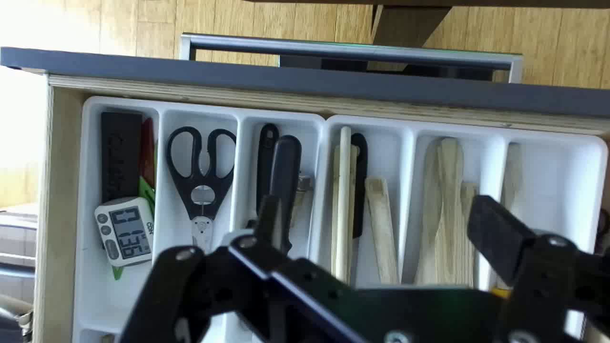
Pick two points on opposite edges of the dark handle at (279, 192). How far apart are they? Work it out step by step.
Real size ≈ 2.7 cm
Endpoints: (269, 192), (294, 194)
Size in pixels = √((294 - 269)² + (194 - 192)²) = 25 px
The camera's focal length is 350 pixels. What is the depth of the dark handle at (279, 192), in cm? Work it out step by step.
Depth = focal length × real size / size in pixels = 350 × 2.7 / 25 = 37.8 cm
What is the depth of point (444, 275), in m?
0.372
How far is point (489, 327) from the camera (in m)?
0.083
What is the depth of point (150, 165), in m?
0.427
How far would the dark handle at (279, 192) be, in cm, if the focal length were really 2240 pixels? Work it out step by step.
Depth = focal length × real size / size in pixels = 2240 × 2.7 / 25 = 241.9 cm
